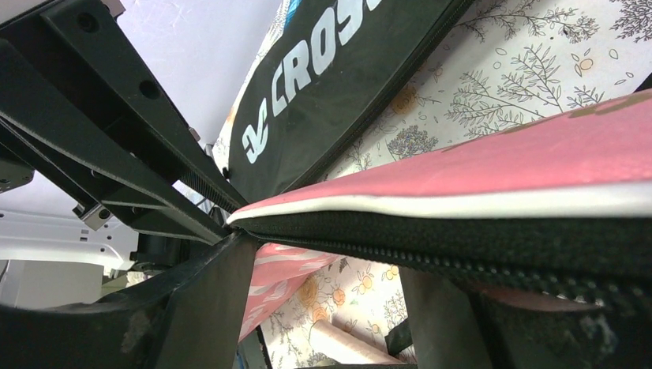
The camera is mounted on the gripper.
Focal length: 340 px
Question: How far does the camera sit from point (284, 118)? No need to be exact. Don't use digits.
Answer: Thirty-nine centimetres

Question: is point (231, 46) nearer to camera compared to point (323, 231)
Answer yes or no.
Answer: No

Question: With point (450, 352) as zero, what's the depth of point (33, 101)? No need to be exact. Don't use digits.
Answer: Five centimetres

Question: depth of point (553, 108)
No need to be exact. Don't use digits.
Answer: Twenty-three centimetres

Question: Not the pixel distance, the real one: how far is point (323, 231) from point (607, 14)? No need to be exact. Don't use digits.
Answer: Twenty-five centimetres

